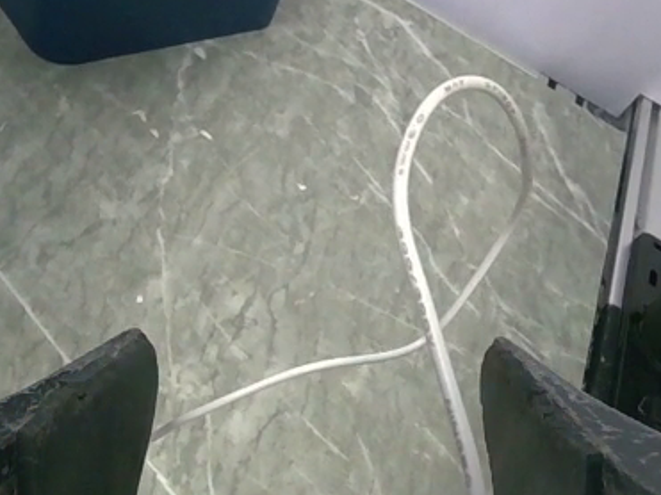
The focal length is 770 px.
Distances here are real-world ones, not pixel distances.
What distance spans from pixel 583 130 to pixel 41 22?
0.426 meters

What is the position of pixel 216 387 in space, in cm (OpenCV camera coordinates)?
(-5.6, 7.0, 38.3)

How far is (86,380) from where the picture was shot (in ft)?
0.373

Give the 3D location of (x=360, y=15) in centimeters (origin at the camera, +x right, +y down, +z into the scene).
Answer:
(2.5, -18.6, 61.8)

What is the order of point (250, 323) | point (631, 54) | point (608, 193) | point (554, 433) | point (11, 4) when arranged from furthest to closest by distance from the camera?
point (631, 54)
point (608, 193)
point (11, 4)
point (250, 323)
point (554, 433)

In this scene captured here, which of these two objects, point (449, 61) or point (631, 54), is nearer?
point (449, 61)

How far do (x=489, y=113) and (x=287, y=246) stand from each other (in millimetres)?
239

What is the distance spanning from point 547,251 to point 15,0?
0.377 metres

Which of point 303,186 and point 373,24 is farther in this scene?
point 373,24

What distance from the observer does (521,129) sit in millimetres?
600

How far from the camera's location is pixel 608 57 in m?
0.693

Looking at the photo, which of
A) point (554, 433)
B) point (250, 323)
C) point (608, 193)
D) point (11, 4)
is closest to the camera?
point (554, 433)

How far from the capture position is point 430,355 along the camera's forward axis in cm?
44.2

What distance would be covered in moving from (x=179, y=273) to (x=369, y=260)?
118 millimetres

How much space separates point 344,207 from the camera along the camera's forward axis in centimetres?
48.8

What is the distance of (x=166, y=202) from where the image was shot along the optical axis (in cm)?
43.9

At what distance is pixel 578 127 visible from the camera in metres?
0.640

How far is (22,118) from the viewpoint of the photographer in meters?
0.436

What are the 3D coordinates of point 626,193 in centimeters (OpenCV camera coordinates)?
(23.6, -4.3, 60.8)

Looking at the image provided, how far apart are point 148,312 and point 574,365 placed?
0.264 meters

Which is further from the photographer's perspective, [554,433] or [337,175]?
[337,175]

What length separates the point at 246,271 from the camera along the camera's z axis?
430 millimetres

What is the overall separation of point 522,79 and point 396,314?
301 millimetres
